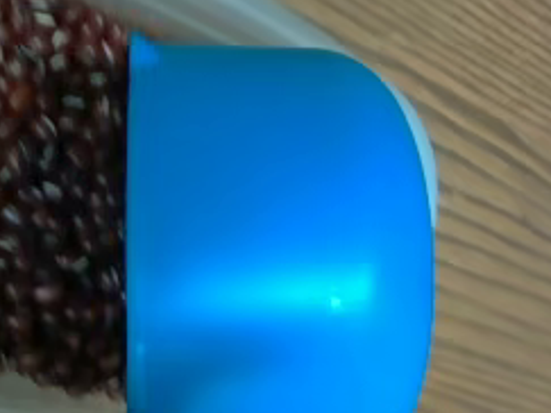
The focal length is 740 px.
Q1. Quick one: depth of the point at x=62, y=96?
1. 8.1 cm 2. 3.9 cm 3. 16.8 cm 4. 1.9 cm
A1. 3. 16.8 cm

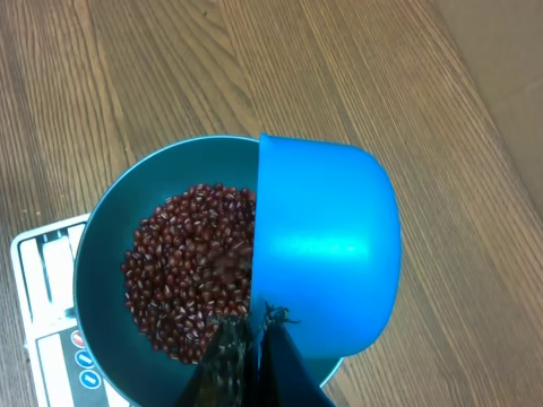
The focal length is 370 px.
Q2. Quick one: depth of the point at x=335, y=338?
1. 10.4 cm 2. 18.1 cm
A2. 1. 10.4 cm

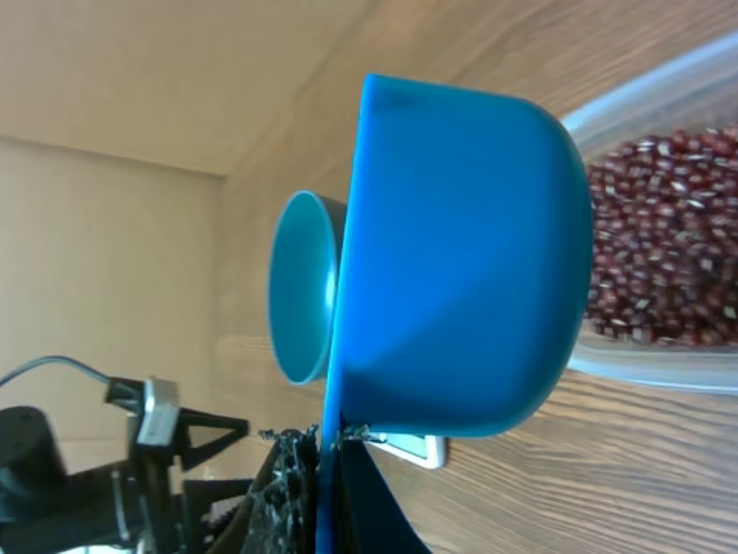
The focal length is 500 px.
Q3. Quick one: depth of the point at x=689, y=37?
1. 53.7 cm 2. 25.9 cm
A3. 2. 25.9 cm

